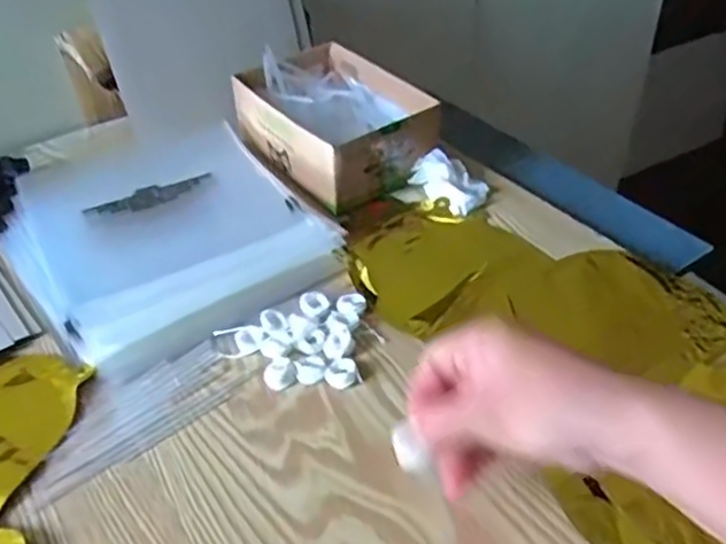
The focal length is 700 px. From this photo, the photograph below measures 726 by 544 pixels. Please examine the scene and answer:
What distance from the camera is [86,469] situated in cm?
43.1

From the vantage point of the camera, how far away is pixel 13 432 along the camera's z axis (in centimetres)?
45.0

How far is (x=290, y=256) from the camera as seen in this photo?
0.551m

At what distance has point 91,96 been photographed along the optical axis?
766 millimetres

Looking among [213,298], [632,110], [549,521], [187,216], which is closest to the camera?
[549,521]

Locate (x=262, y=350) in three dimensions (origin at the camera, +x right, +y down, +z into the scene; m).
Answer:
(-0.072, 0.056, 0.498)

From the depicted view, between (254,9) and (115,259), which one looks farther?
(254,9)

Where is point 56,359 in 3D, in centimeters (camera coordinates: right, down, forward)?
(-21.9, 6.3, 49.9)

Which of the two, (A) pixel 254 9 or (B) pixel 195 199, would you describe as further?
(A) pixel 254 9

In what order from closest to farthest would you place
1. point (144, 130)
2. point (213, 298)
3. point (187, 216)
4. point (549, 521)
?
point (549, 521)
point (213, 298)
point (187, 216)
point (144, 130)

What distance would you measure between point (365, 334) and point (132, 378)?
165mm

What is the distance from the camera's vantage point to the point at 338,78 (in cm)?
73.3

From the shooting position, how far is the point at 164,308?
20.40 inches

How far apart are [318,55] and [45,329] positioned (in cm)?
40.2

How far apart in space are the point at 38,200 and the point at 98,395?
0.782 ft

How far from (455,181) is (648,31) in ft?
3.052

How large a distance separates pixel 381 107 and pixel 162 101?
0.232 m

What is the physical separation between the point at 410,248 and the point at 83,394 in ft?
0.915

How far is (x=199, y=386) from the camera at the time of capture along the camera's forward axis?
0.480 metres

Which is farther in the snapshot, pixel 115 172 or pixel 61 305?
pixel 115 172

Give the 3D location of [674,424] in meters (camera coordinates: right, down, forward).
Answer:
(0.135, 0.066, 0.301)

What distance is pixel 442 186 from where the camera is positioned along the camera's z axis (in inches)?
24.83

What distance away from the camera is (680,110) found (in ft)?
4.871
